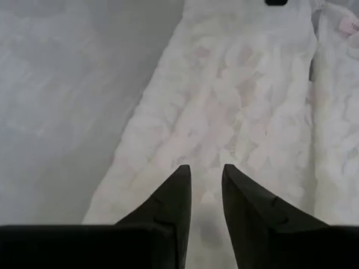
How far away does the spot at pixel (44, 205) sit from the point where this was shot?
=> Depth: 14.6 cm.
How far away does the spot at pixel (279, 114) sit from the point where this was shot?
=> Depth: 17.6 cm.
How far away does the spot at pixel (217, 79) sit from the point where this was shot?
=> Depth: 17.8 cm.
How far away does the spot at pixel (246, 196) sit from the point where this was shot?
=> Depth: 7.3 cm.
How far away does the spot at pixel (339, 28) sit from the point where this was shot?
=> Depth: 20.5 cm.
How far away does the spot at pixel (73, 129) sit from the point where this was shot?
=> Depth: 16.3 cm.
